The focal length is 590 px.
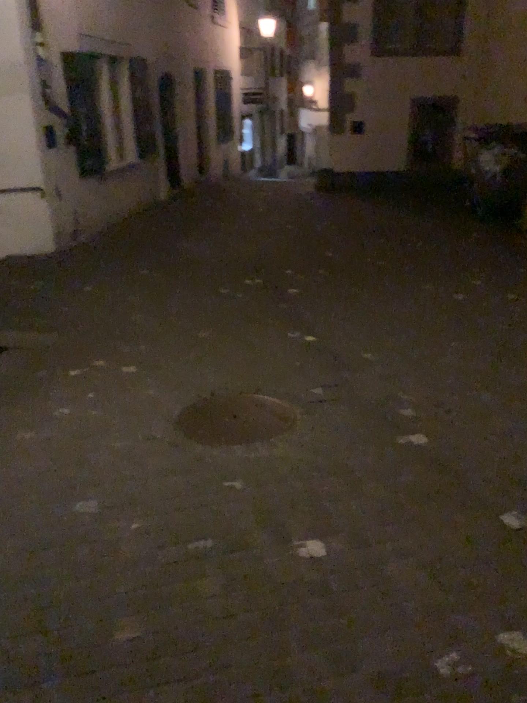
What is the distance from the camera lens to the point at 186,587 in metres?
2.02

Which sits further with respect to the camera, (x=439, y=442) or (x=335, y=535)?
(x=439, y=442)

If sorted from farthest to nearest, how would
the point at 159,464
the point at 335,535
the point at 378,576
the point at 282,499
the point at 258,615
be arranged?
the point at 159,464 > the point at 282,499 > the point at 335,535 > the point at 378,576 > the point at 258,615

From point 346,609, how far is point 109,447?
1633mm

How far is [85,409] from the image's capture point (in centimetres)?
363

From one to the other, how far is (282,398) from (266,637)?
1.97m

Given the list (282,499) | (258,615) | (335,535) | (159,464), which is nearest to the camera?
(258,615)

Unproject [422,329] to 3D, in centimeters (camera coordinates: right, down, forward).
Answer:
(130, -12, 473)

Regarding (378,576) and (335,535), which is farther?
(335,535)

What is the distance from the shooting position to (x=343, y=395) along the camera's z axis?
3670 millimetres

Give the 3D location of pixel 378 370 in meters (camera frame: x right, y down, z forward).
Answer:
(0.80, 0.18, 4.01)

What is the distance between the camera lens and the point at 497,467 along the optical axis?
9.12ft

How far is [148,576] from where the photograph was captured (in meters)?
2.07

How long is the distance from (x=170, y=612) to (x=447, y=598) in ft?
2.99

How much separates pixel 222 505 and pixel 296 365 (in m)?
1.82

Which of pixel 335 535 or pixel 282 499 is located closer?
pixel 335 535

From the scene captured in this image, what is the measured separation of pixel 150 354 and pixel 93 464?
175 cm

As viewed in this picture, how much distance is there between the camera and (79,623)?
1.87m

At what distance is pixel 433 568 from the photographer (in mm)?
2090

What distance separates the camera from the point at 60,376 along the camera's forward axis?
425 cm

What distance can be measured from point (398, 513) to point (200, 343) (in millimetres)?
2663

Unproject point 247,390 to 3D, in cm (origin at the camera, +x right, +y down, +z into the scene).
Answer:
(-10, 30, 383)

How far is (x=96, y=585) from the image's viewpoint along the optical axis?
204 centimetres
